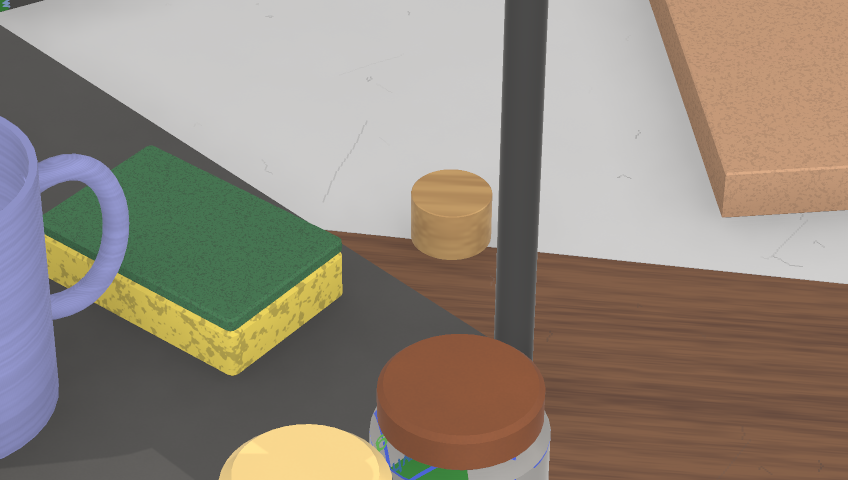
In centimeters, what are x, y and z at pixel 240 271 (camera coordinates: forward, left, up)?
(103.8, 7.1, -1.2)

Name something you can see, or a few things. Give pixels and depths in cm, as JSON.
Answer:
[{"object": "sponge", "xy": [200, 260], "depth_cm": 104.3}, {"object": "jar", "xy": [462, 412], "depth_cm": 87.3}]

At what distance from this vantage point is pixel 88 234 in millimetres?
1056

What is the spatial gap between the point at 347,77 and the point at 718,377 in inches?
10.15

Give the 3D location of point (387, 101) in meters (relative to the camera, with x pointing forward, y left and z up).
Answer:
(1.211, 0.016, 0.062)

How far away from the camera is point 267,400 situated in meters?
1.022

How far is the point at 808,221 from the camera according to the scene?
3.749 feet

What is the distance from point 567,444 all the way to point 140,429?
0.162m

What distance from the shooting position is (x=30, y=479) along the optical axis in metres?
0.986

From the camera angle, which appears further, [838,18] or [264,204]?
[838,18]

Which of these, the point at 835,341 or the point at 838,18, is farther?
the point at 838,18

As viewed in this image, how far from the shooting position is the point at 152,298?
1038mm

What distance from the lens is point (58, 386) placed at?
40.39 inches

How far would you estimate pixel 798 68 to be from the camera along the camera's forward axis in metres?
1.193

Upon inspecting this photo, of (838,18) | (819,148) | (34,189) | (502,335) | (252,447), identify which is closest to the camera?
(252,447)

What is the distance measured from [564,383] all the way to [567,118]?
0.598 feet

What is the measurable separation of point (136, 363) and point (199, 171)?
3.67 inches

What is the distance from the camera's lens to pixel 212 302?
1023 millimetres
